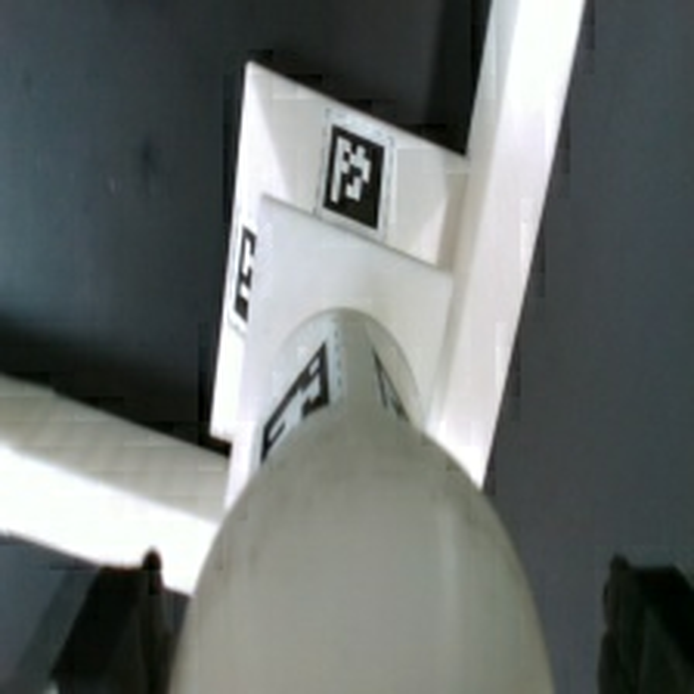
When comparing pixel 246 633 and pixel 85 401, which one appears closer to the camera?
pixel 246 633

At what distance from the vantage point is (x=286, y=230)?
5.39 inches

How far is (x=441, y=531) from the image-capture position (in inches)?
2.64

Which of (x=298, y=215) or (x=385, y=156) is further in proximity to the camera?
(x=385, y=156)

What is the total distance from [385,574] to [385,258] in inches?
3.29

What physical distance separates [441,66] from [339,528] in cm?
15.1

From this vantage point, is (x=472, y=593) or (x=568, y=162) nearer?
(x=472, y=593)

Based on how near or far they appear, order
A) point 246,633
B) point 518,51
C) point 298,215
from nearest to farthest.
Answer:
point 246,633 → point 298,215 → point 518,51

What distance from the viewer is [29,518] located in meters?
0.189

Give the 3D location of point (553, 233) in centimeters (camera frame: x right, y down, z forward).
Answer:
(8.4, -2.5, 20.6)

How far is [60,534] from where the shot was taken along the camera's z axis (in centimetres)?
19.3

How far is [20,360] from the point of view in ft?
0.672

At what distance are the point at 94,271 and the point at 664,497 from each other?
0.853ft

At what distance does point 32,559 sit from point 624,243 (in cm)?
27.2

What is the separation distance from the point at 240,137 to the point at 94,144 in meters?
0.056

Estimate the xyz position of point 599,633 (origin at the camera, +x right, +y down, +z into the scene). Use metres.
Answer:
(0.122, 0.081, 0.243)

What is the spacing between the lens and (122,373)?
20.8 centimetres

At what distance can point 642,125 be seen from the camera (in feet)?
0.654

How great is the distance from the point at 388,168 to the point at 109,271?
11.5cm

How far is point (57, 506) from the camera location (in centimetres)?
18.9

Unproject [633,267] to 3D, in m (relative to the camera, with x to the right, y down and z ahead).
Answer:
(0.120, -0.018, 0.210)

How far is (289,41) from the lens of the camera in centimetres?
18.7

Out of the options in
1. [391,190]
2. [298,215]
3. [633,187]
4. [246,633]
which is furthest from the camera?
[633,187]
